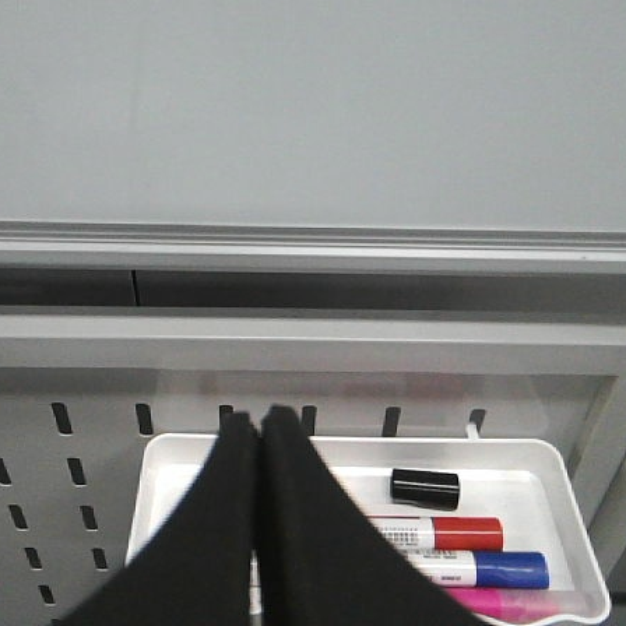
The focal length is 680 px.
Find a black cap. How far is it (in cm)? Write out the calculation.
Position in the image: (415, 486)
Edge pixels: (389, 486), (459, 492)
Apparent span = sqrt((459 - 389)^2 + (492 - 486)^2) = 70 px
True span ≈ 3.3 cm
Distance = focal length * true span / apparent span = 680 * 3.3 / 70 = 32.1 cm
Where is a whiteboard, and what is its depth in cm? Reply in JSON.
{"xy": [454, 94], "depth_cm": 22.4}
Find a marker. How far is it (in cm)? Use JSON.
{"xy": [449, 569], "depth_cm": 30.5}
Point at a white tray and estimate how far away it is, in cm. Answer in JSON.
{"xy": [514, 479], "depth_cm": 34.4}
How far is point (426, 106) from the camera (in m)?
0.227
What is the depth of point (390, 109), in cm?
22.8
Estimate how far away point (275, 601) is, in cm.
7.9
